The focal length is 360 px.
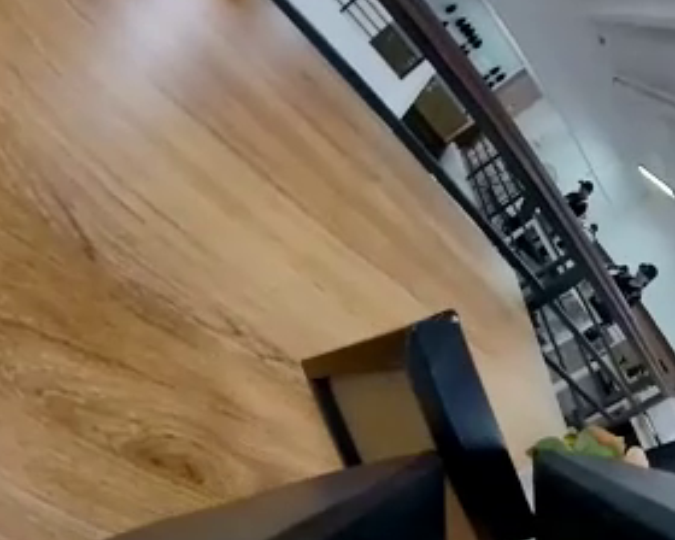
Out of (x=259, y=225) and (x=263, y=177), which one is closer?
(x=259, y=225)

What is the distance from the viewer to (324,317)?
1.015 ft

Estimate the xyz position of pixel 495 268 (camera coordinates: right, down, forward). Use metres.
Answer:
(0.359, -0.004, 0.787)

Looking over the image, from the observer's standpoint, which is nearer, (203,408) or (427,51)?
(203,408)

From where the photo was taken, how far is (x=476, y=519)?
8.7 centimetres

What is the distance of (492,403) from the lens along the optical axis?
1.368ft

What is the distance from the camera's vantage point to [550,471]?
74 millimetres

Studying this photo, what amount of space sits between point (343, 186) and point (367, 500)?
1.382 feet

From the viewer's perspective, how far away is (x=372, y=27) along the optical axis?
15.987 feet

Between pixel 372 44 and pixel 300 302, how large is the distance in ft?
18.74

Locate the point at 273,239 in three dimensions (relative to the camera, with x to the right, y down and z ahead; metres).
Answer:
(-0.053, -0.025, 0.319)

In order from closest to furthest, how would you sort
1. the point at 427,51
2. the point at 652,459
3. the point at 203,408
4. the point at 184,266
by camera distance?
the point at 203,408, the point at 184,266, the point at 652,459, the point at 427,51

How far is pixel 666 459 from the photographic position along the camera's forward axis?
1.362ft

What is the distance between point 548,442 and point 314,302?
0.25 metres

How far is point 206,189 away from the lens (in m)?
0.29

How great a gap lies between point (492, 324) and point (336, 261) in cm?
35.3

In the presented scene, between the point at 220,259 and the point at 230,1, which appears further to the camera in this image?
the point at 230,1

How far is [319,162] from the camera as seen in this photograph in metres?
0.45

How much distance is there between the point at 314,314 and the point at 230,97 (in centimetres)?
25.1

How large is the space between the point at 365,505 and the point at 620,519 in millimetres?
51

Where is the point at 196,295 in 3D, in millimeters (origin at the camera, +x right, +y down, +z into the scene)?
(-88, 15, 239)

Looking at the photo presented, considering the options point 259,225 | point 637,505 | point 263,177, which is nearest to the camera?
point 637,505

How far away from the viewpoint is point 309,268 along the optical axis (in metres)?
0.33
